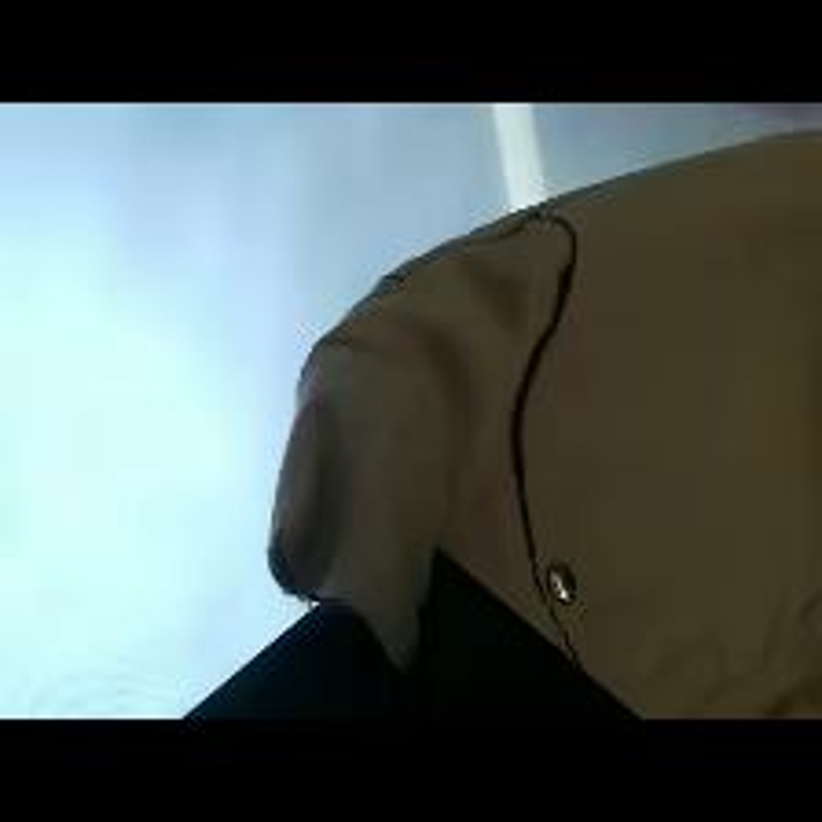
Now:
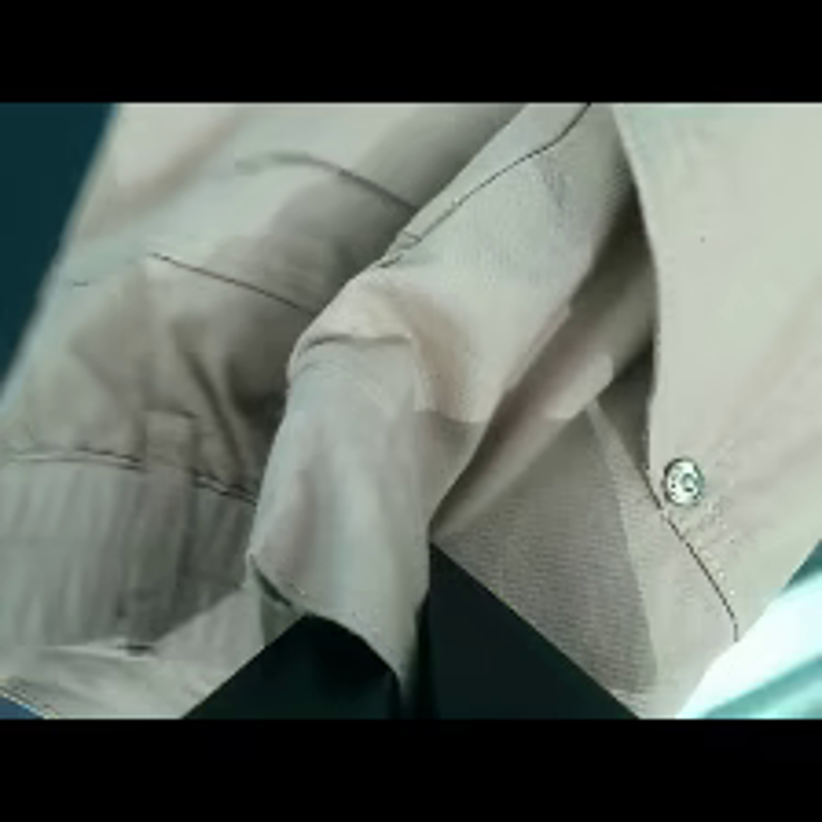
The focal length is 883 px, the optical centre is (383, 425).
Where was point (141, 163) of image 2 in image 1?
out of view
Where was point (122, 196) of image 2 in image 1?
out of view
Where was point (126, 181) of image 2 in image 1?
out of view
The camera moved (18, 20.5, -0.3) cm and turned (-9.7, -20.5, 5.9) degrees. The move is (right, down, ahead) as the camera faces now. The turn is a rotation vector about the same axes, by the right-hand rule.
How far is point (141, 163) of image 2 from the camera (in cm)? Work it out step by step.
Match in image 1: out of view, so can't triangulate
Estimated depth ≈ 20.9 cm
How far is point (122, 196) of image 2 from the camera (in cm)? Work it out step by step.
Match in image 1: out of view, so can't triangulate
Estimated depth ≈ 21.0 cm
